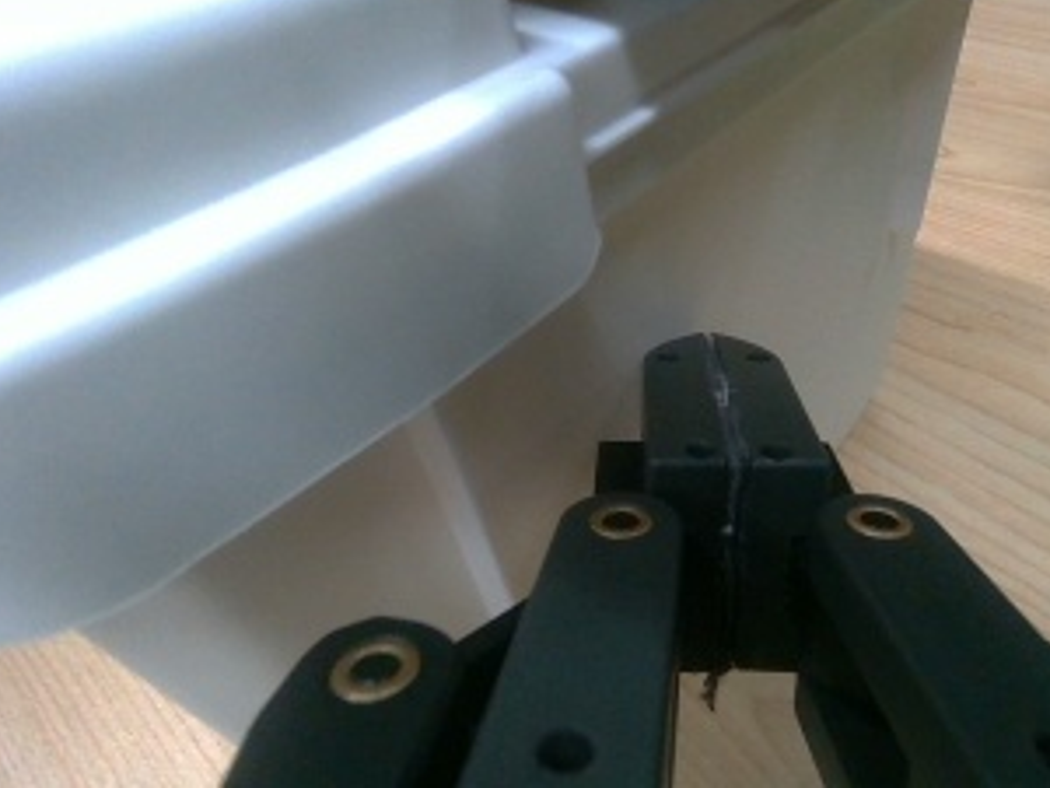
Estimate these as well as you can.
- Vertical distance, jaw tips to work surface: 73 mm
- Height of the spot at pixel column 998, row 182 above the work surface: 0 mm
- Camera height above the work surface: 157 mm
